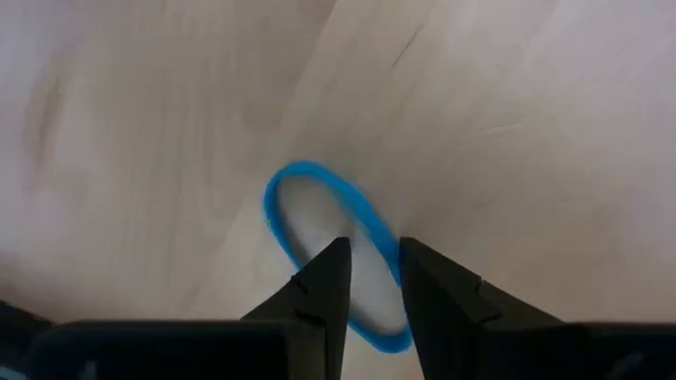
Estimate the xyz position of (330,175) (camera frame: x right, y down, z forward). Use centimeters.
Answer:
(-0.3, -0.4, 9.7)

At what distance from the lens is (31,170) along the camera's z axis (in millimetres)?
102

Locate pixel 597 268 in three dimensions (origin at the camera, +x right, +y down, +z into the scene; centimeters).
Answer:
(7.8, 2.3, 10.3)

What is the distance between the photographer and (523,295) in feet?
0.355

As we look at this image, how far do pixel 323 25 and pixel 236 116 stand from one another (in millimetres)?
33

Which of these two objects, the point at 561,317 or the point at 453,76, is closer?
the point at 453,76

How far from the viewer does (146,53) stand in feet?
0.284

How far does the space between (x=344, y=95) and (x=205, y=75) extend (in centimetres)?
3.6

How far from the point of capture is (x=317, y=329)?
52mm

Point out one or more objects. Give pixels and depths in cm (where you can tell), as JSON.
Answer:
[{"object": "table", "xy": [507, 127], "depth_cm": 8.8}, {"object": "blue rubber band", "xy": [318, 215]}]

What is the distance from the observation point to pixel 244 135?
0.093 metres

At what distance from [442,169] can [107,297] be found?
0.397 feet

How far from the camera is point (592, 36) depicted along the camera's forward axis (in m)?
0.079

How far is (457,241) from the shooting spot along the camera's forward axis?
10.2 centimetres

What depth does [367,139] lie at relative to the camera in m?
0.092

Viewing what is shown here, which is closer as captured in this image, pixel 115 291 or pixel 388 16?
pixel 388 16

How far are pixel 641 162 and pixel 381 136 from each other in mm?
69
